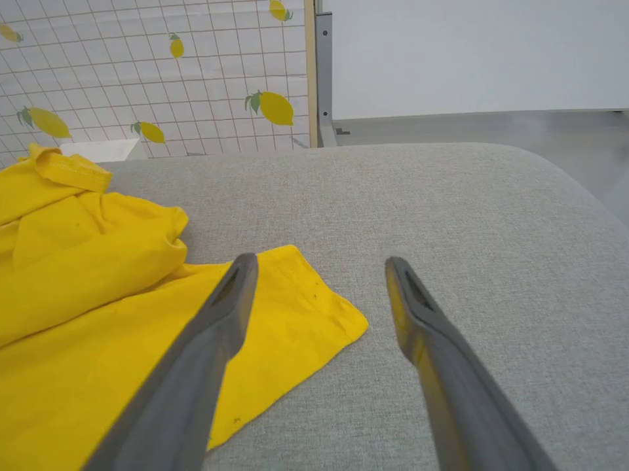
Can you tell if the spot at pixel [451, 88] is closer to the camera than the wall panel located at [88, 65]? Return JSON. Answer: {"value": false}
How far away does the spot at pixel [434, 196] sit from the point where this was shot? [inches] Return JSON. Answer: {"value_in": 13}
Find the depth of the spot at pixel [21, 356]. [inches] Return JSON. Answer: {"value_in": 7}
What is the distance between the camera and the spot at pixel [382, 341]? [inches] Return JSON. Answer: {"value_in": 8}
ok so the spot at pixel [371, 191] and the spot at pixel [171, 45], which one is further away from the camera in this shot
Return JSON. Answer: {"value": "spot at pixel [171, 45]"}
